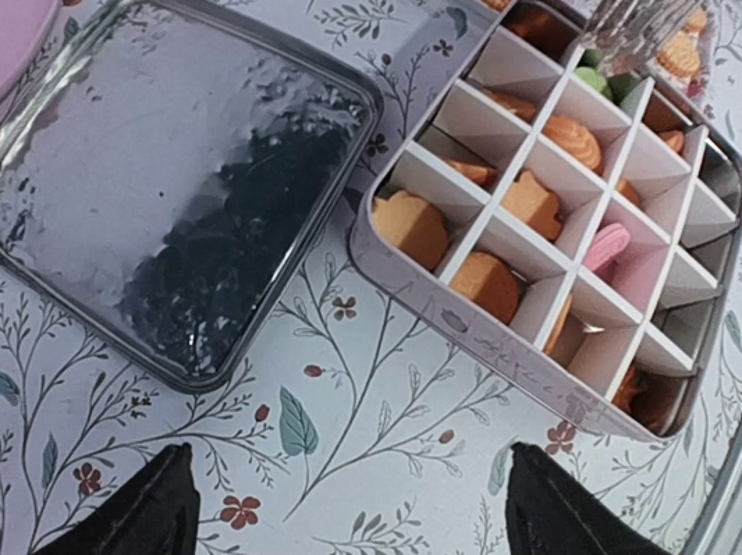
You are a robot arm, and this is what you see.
Does a leftward nudge carry the lid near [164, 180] away from the centre or toward the centre of the image? away from the centre
Where would you grab the lid, its left or right side, to pull it out toward the nearest side edge of the image? left
